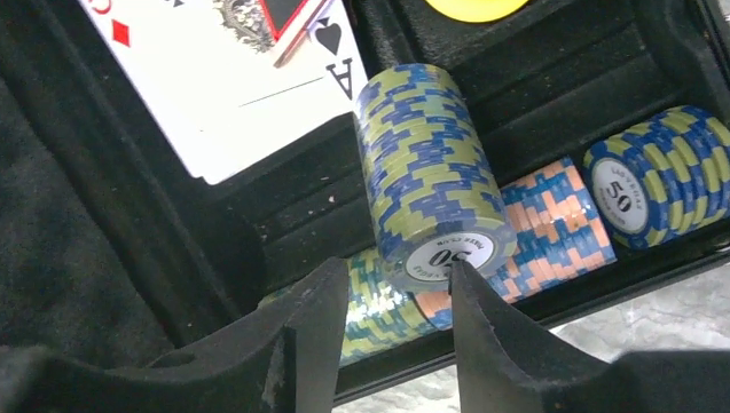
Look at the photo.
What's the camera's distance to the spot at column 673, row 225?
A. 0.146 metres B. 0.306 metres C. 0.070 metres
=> A
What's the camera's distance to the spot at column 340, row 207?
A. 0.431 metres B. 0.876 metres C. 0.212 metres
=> C
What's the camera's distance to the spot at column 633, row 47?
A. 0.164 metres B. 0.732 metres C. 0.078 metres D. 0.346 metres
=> A
